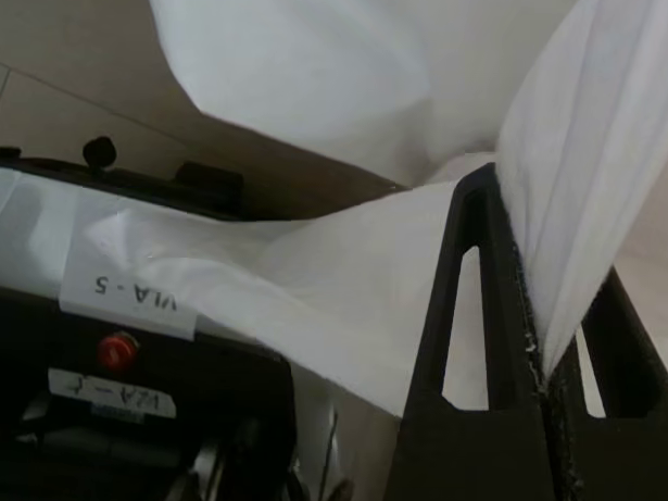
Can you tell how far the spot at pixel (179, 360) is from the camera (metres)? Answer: The spot at pixel (179, 360) lies at roughly 0.689 m from the camera.
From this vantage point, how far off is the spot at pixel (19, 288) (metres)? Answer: Looking through the camera, the spot at pixel (19, 288) is about 0.692 m away.
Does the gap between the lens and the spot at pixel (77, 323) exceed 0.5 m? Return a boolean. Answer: true
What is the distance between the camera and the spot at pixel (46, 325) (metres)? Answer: Relative to the camera, the spot at pixel (46, 325) sits at a depth of 0.695 m.
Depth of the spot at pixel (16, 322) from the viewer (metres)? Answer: Judging by eye, the spot at pixel (16, 322) is 0.698 m from the camera.
